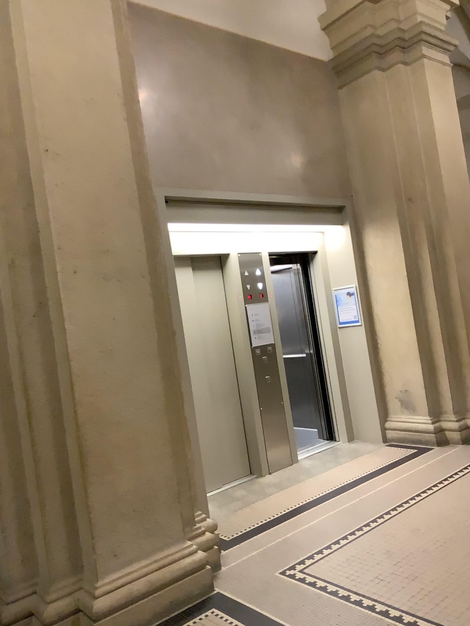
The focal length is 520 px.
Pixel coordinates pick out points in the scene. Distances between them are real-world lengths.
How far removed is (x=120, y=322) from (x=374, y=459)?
318 cm

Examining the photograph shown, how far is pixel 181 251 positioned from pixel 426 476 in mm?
2814

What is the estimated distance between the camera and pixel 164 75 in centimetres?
437

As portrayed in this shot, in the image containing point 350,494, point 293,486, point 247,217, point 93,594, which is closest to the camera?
point 93,594

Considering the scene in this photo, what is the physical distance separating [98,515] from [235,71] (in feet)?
13.3

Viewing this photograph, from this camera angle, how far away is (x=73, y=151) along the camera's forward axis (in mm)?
2863

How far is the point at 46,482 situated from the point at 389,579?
1920mm

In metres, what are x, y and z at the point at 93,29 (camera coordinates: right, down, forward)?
(-0.83, -1.64, 3.08)

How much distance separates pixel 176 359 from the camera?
11.3 ft

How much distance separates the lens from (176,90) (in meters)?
4.45

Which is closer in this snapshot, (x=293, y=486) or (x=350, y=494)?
(x=350, y=494)

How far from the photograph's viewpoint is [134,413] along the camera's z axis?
115 inches

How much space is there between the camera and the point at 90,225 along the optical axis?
114 inches

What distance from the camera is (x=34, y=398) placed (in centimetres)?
282

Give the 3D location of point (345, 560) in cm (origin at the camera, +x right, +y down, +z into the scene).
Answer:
(66, 151, 310)

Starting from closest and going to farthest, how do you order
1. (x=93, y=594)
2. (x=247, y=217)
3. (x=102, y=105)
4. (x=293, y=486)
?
(x=93, y=594) < (x=102, y=105) < (x=293, y=486) < (x=247, y=217)

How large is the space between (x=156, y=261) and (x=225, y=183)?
168 cm

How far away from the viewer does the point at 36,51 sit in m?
2.79

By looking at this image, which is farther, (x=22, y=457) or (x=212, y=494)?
(x=212, y=494)

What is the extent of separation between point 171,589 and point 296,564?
0.77 metres

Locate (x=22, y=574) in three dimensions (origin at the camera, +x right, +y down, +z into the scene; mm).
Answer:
(-1154, 1464, 2832)

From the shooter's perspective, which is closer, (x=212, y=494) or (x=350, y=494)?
(x=350, y=494)

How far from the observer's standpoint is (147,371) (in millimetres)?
3012
